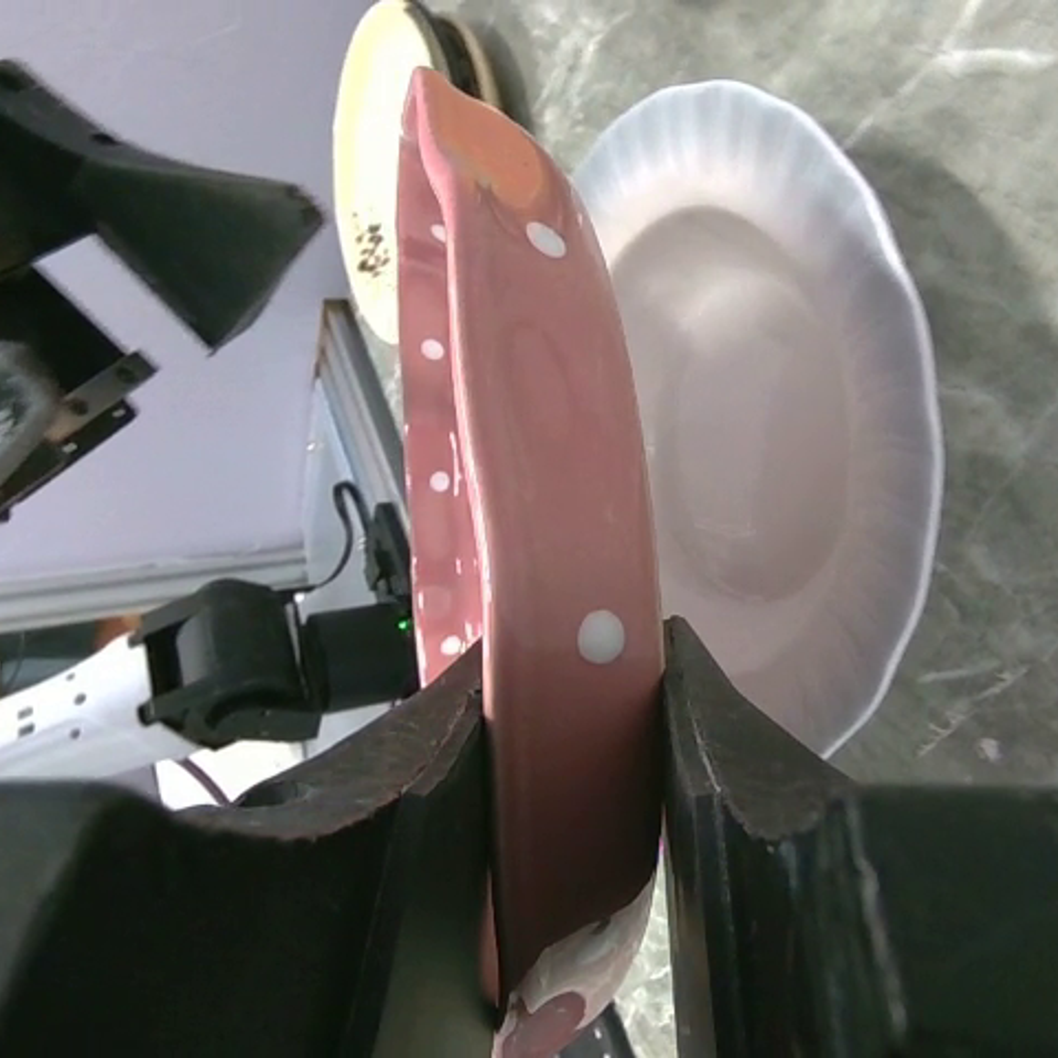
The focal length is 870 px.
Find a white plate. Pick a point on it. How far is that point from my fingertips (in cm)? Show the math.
Where the fingertips would meet: at (591, 631), depth ≈ 14.9 cm
White plate: at (765, 287), depth ≈ 23.2 cm
Forward = object depth − fingertip depth = 23.2 − 14.9 = 8.3 cm
Right of the fingertips ≈ 4.4 cm
Down from the fingertips ≈ -8.2 cm
Distance = √(forward² + right² + down²) = √(8.3² + 4.4² + (-8.2)²) = 12.5 cm
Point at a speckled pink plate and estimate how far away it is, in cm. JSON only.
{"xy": [525, 452], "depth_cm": 10.3}
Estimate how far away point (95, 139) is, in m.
0.253
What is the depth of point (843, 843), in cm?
3.3
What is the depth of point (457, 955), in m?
0.085
